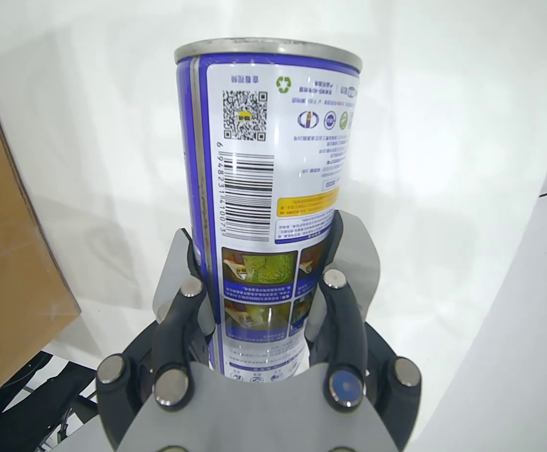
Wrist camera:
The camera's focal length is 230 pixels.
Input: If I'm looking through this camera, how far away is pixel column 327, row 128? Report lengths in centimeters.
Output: 6.9
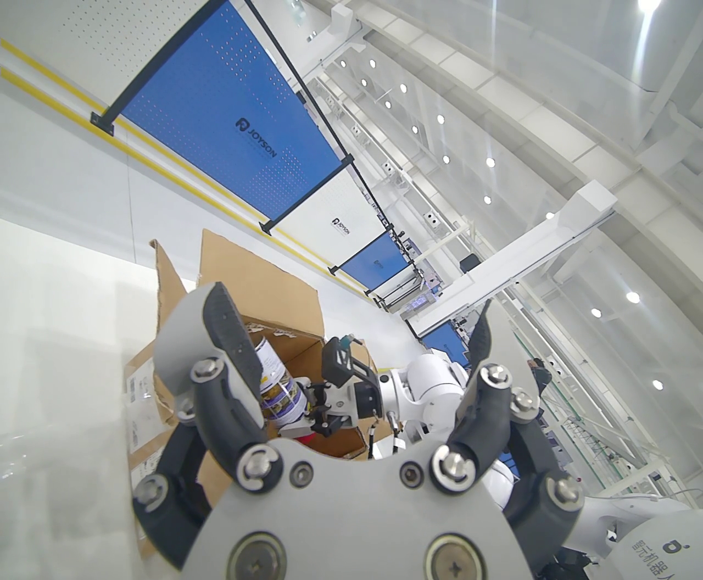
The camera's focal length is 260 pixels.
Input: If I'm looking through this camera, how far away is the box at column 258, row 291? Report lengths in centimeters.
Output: 44.2
